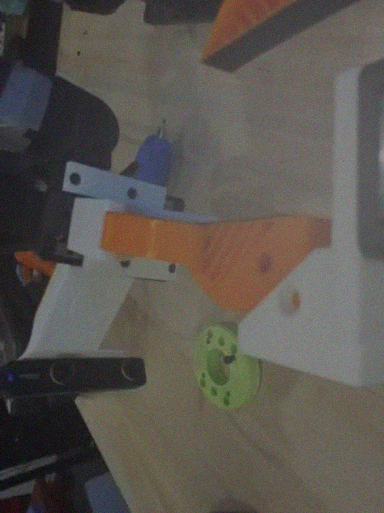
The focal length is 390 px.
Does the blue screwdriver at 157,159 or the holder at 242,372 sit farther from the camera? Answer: The blue screwdriver is the farther one.
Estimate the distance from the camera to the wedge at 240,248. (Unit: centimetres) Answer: About 16.5 centimetres.
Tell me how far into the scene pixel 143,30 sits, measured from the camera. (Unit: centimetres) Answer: Approximately 55.5 centimetres.
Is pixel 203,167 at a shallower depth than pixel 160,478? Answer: yes
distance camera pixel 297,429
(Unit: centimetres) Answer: Roughly 35.2 centimetres from the viewpoint.
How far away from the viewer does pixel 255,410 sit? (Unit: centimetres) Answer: The depth is 39.4 centimetres.
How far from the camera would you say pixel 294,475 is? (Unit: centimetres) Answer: It's 35.7 centimetres away.
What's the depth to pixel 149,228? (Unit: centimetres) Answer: Roughly 18.5 centimetres.
